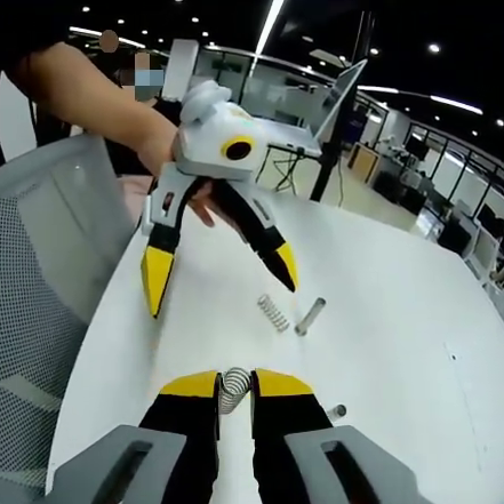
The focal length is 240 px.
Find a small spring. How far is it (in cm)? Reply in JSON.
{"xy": [278, 319], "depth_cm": 28.6}
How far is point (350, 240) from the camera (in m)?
0.500
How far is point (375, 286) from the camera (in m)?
0.391
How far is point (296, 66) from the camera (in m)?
3.919
